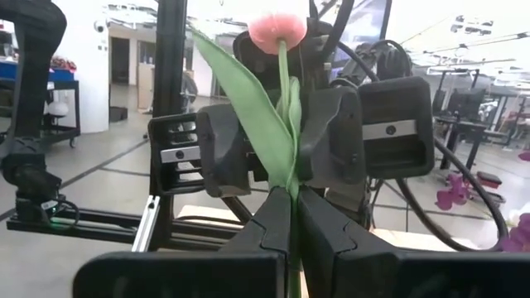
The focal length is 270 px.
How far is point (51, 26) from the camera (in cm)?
45.1
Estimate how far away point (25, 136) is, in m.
0.467
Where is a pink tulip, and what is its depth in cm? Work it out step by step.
Pixel: (278, 26)
Edge pixels: (253, 41), (306, 20)
Size in pixels = √((306 − 253)² + (41 − 20)²) = 57 px
Actual size ≈ 2.6 cm
Distance from the camera = focal length × actual size ÷ size in pixels = 270 × 2.6 ÷ 57 = 12.3 cm
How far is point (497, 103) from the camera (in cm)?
433.0
